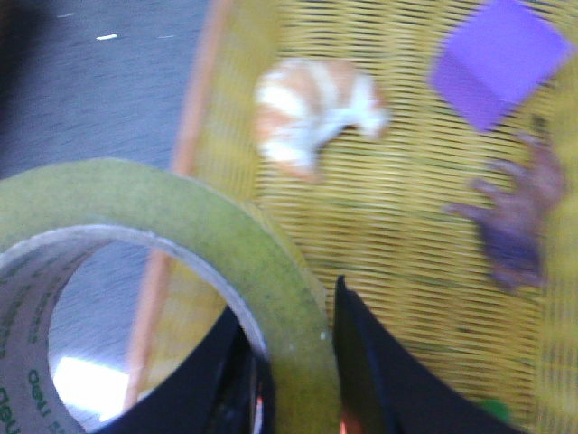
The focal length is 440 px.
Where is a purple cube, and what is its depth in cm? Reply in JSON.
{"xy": [504, 51], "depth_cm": 29.9}
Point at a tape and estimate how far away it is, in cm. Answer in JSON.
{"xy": [63, 212], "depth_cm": 9.7}
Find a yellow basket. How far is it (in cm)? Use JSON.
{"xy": [372, 225], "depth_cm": 33.8}
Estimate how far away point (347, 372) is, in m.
0.098
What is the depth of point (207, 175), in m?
0.311
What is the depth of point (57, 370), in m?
0.321
